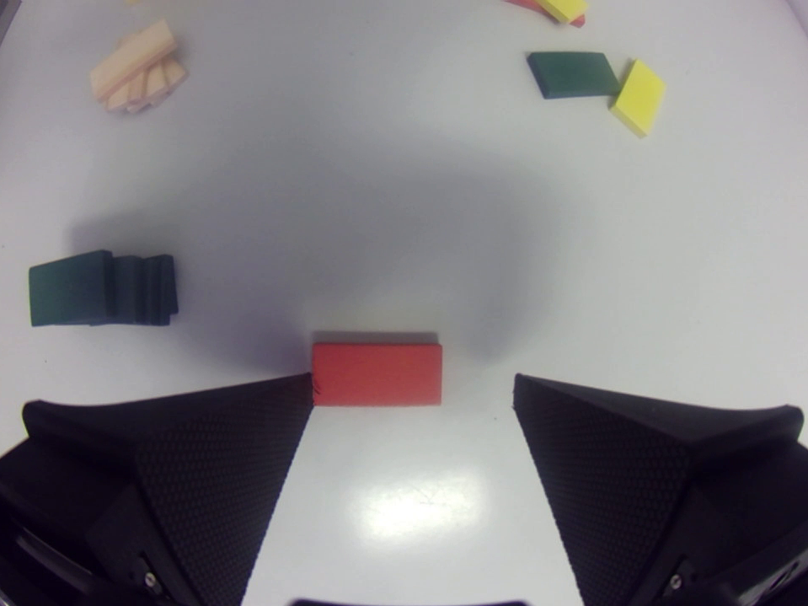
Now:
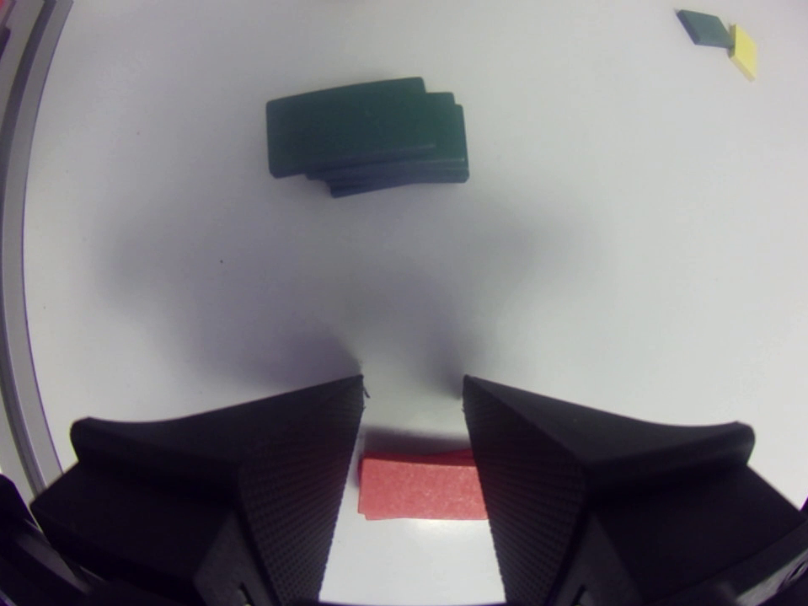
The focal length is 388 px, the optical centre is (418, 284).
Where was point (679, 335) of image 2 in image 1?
[424, 477]
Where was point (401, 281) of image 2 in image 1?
[139, 397]
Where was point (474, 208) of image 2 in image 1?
[186, 343]
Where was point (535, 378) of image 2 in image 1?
hidden
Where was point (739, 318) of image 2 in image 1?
hidden
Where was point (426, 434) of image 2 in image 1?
hidden
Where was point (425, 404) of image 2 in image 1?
hidden
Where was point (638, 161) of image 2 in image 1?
[378, 285]
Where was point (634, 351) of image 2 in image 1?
[355, 487]
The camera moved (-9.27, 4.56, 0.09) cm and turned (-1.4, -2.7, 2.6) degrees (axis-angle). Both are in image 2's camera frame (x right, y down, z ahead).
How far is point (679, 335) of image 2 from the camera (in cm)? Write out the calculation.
In image 1: (424, 477)
Lens distortion: too large to triangulate
Depth by eye ≈ 12.8 cm
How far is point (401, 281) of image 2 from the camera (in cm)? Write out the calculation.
In image 1: (139, 397)
Lens distortion: too large to triangulate
Depth by eye ≈ 11.8 cm
